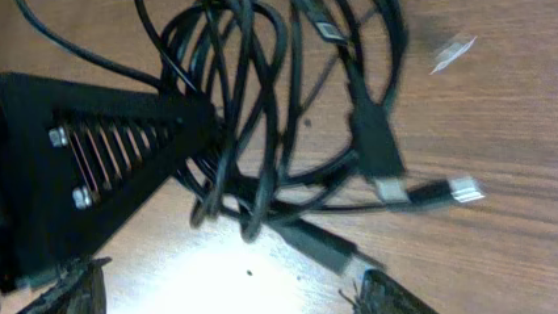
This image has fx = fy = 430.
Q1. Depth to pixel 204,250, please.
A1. Roughly 37.1 centimetres.

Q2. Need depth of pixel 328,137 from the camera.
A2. About 28.6 centimetres from the camera.

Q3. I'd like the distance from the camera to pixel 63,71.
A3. Roughly 44.6 centimetres.

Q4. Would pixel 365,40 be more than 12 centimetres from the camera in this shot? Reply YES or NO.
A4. YES.

